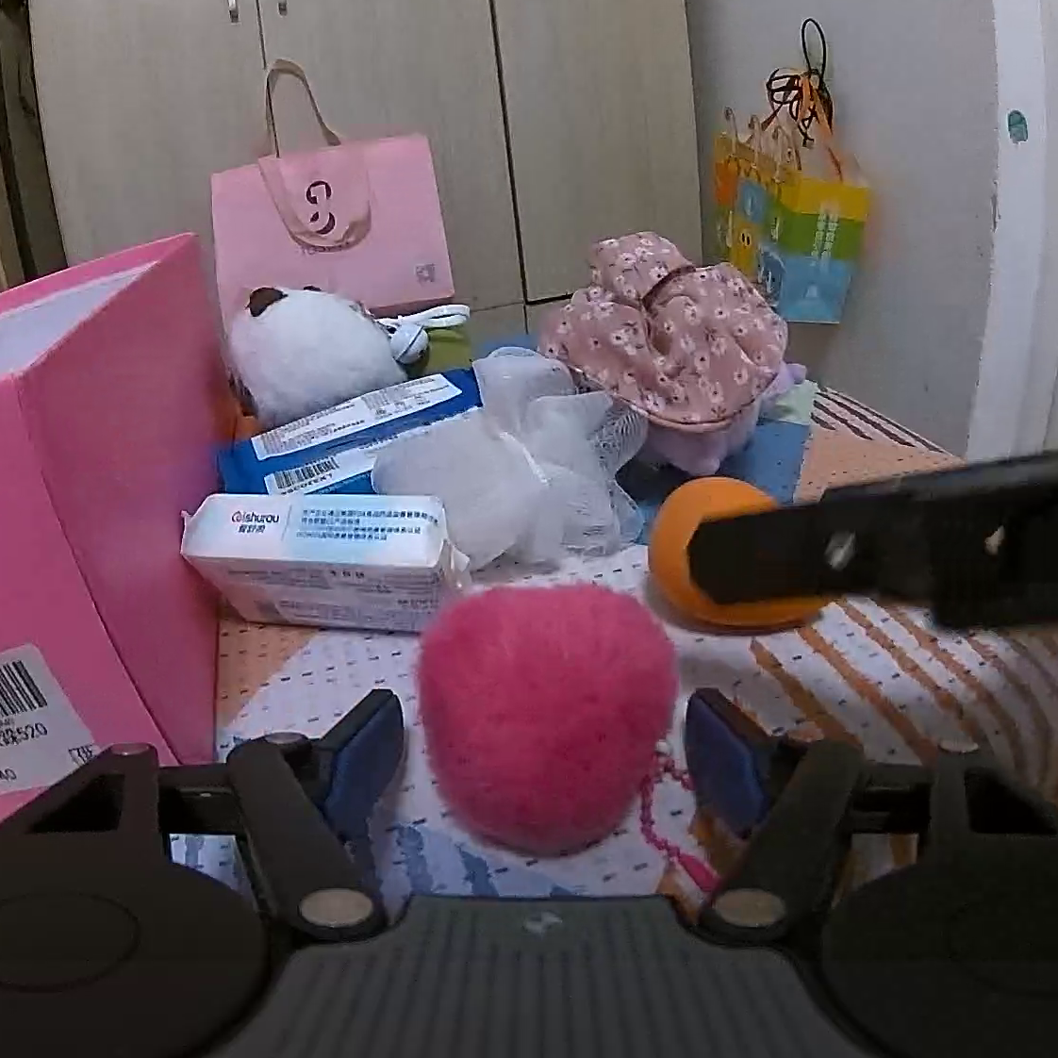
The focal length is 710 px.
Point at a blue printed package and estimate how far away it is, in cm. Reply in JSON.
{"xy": [302, 559], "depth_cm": 19.2}
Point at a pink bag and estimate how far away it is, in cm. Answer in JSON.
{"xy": [349, 219], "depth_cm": 82.7}
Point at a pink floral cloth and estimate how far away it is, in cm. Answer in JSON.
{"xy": [679, 338], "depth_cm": 23.1}
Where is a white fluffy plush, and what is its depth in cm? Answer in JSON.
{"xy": [306, 351], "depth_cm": 28.2}
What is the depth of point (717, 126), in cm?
97.6
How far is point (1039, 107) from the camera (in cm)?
47.6
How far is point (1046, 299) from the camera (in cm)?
58.9
